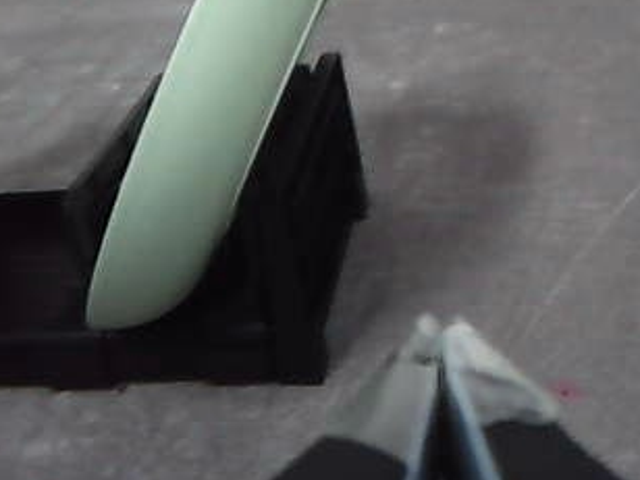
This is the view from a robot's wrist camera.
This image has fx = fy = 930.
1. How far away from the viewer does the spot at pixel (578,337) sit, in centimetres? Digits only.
32.9
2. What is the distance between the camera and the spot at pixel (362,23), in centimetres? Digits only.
61.1
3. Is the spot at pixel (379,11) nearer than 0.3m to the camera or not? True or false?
false
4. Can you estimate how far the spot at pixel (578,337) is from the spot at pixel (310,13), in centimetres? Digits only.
14.9
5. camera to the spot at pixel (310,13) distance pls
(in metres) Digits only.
0.281
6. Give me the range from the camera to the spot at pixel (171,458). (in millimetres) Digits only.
322
